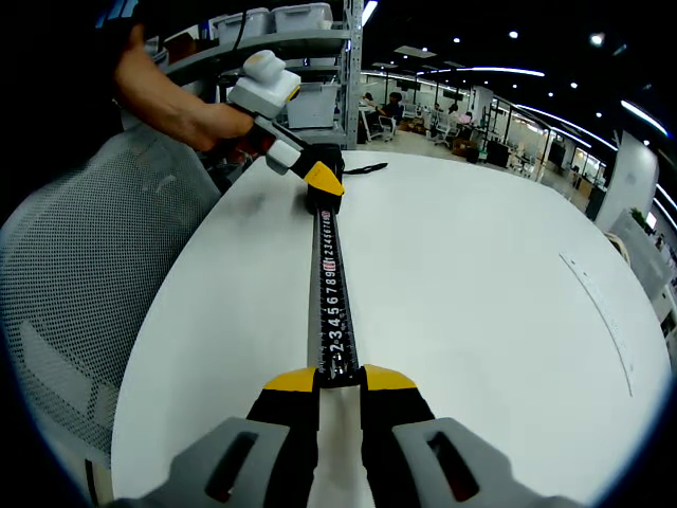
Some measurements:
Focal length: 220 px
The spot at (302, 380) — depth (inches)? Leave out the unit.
3.4
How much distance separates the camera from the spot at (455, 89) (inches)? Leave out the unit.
168.0
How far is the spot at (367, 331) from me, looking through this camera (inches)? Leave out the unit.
6.4
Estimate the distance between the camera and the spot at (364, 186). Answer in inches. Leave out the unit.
14.2
